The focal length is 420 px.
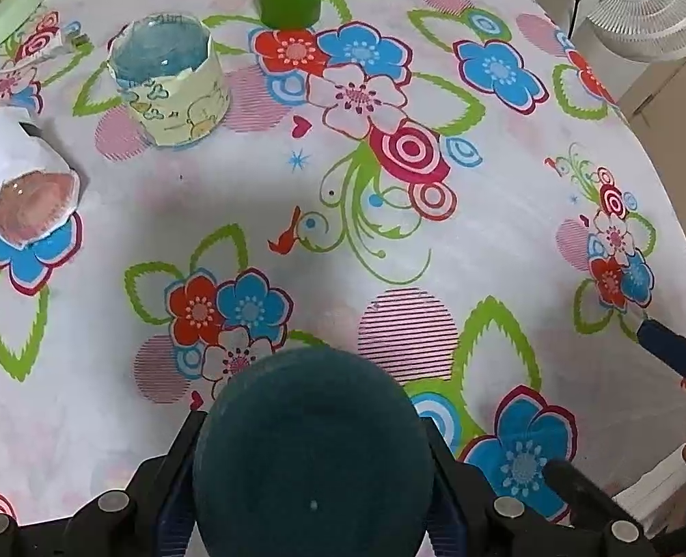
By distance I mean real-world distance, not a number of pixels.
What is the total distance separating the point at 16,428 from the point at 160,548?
20.8 cm

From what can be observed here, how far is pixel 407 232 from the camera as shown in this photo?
24.5 centimetres

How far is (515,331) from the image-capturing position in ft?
0.766

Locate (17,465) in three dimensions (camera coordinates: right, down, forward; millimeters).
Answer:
(-198, 111, 180)

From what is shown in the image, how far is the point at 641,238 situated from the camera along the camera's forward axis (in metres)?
0.266

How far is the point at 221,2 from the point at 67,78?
14.6 cm

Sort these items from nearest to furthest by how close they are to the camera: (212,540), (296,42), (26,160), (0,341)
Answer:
(212,540)
(26,160)
(0,341)
(296,42)

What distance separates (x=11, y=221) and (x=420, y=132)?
0.264 m

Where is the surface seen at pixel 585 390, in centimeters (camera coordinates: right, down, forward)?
(15.5, 6.7, 22.7)

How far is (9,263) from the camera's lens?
0.708 feet

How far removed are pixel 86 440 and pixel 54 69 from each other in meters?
0.307

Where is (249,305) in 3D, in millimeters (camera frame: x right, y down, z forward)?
(-51, 14, 224)

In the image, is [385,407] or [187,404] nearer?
[385,407]

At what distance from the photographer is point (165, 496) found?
0.075 meters

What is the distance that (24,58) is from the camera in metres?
0.274

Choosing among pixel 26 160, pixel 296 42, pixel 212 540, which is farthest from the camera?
pixel 296 42

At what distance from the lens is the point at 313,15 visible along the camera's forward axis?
0.286 metres

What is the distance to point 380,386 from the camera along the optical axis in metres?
0.094

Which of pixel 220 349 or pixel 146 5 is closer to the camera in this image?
pixel 220 349

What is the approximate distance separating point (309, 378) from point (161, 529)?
1.84 inches

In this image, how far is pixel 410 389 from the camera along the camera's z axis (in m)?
0.218

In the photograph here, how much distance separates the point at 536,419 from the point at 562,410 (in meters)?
0.020
